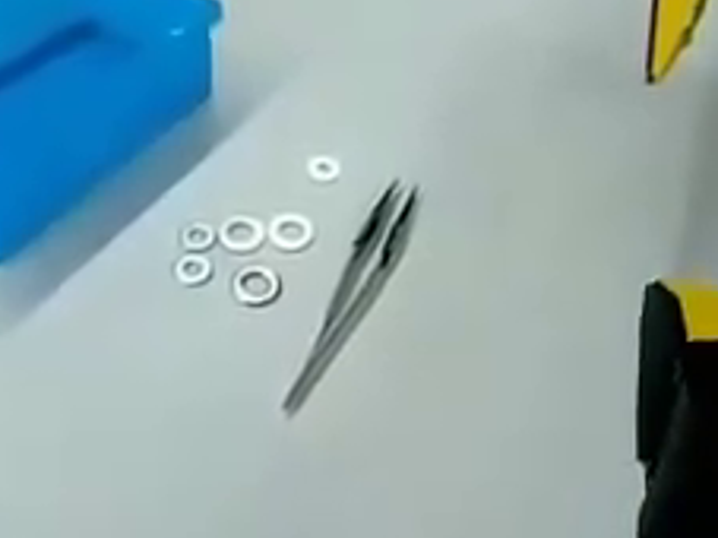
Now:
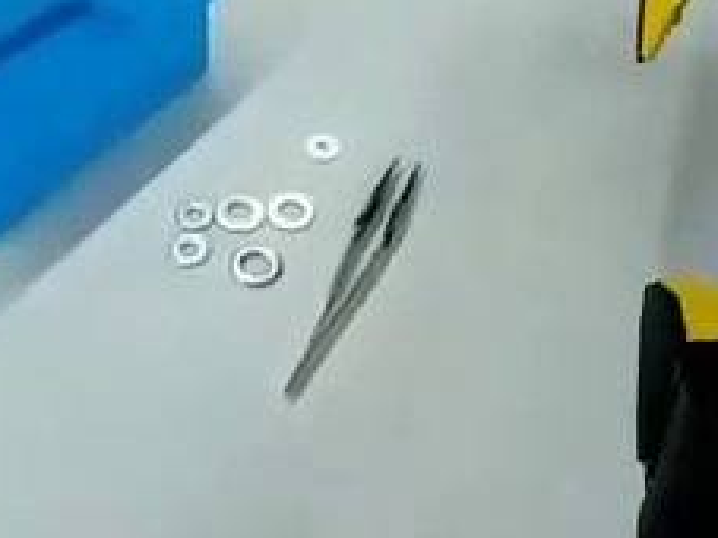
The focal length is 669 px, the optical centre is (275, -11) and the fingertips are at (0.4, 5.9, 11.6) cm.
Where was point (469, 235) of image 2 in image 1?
[471, 254]
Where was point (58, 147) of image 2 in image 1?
[65, 170]
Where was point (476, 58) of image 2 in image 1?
[480, 79]
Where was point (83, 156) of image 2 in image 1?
[91, 178]
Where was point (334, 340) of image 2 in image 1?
[332, 357]
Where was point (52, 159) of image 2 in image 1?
[60, 181]
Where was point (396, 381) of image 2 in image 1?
[394, 397]
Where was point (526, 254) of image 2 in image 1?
[527, 273]
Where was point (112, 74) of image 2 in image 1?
[117, 97]
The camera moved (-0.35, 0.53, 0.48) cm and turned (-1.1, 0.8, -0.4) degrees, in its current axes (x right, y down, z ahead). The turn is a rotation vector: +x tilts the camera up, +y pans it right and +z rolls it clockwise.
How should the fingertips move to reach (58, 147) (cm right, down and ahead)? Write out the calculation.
In image 1: (65, 170)
Lens distortion: too large to triangulate
Depth ≈ 26.1 cm
Right of the camera ≈ -9.0 cm
Down from the camera ≈ 6.5 cm
Offset = (right, down, depth) - fingertips = (-9.0, 6.5, 26.1) - (0.4, 5.9, 11.6) = (-9.4, 0.6, 14.5) cm
Would the fingertips close on that exact spot? no
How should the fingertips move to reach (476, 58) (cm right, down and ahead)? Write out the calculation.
In image 1: (480, 79)
Lens distortion: too large to triangulate
Depth ≈ 36.2 cm
Right of the camera ≈ 11.2 cm
Down from the camera ≈ 3.9 cm
Offset = (right, down, depth) - fingertips = (11.2, 3.9, 36.2) - (0.4, 5.9, 11.6) = (10.8, -2.0, 24.6) cm
Would the fingertips close on that exact spot? no
